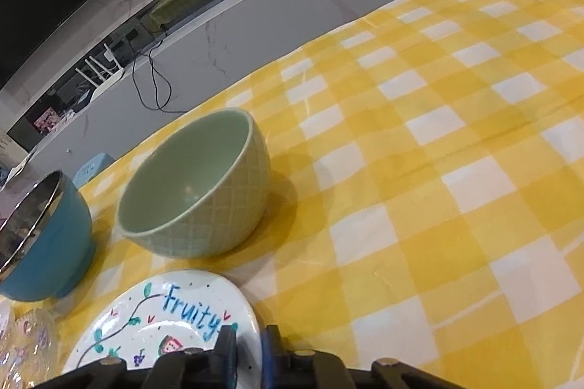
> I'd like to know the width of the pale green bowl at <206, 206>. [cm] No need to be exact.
about 8 centimeters
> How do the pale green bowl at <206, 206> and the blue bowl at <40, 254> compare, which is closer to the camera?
the pale green bowl
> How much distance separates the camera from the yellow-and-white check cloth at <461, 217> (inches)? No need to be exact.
about 6 inches
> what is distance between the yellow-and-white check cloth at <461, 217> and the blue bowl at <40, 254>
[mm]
about 278 millimeters
